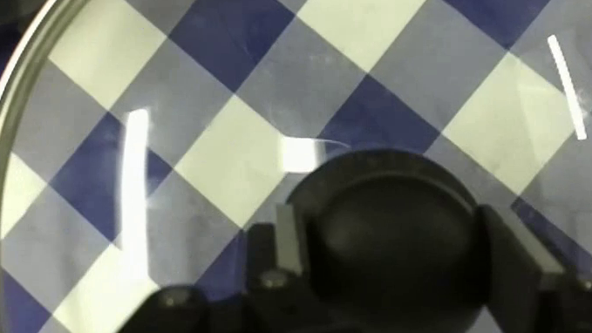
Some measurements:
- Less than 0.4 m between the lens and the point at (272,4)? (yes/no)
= yes
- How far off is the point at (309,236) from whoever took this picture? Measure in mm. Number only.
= 159
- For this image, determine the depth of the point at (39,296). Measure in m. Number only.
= 0.287
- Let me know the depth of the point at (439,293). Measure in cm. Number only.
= 15.9
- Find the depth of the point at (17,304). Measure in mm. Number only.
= 286
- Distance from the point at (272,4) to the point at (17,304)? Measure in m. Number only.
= 0.178
